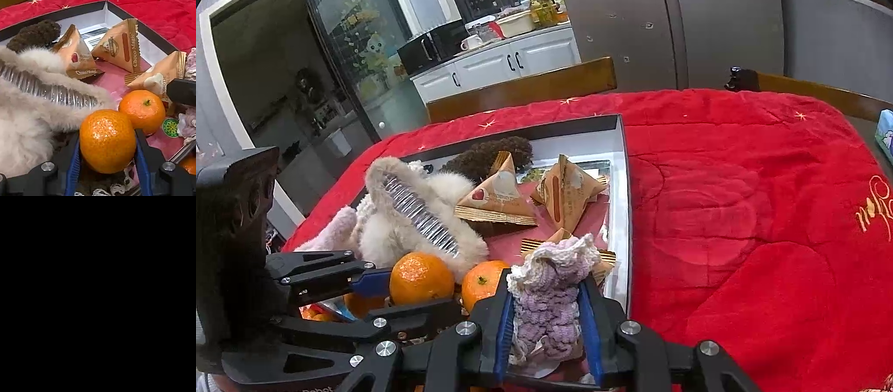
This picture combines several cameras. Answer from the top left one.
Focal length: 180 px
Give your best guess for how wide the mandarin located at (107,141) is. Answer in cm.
3.3
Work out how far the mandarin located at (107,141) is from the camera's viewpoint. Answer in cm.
9.1
